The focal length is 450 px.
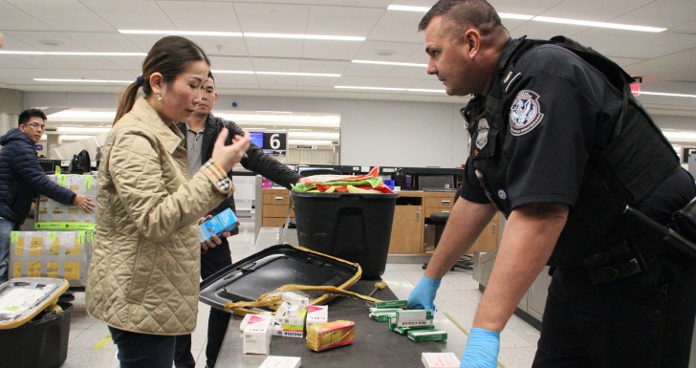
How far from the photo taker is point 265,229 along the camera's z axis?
298 centimetres

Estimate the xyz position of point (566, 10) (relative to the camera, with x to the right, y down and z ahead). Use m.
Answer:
(2.42, -1.92, 4.99)

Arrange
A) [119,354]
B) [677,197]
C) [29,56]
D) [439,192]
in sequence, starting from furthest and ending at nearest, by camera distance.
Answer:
[29,56]
[439,192]
[119,354]
[677,197]

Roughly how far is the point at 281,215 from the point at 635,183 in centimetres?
463

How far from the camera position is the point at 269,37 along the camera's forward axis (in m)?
6.38

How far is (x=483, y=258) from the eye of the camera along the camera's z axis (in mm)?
4199

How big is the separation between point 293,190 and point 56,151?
717cm

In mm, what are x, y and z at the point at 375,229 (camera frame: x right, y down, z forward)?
(97, 164, 1613)

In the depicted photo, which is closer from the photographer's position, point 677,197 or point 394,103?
point 677,197

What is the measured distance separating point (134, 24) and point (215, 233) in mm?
5077

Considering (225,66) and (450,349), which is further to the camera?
(225,66)

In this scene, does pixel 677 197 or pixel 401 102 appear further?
pixel 401 102

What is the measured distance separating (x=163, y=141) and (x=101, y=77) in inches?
380

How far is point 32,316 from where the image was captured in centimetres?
221

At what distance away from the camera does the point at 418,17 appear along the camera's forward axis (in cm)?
534

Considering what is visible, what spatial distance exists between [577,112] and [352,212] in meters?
0.88

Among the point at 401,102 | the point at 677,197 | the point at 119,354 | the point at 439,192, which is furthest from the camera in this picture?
the point at 401,102

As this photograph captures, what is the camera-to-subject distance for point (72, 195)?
3400 millimetres

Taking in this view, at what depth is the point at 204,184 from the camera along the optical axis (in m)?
1.10

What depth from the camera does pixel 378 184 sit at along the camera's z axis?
164cm

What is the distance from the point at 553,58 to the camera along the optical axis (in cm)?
88

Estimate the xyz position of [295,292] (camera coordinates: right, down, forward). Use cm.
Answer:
(-15, 31, 129)

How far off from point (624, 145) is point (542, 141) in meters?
0.23
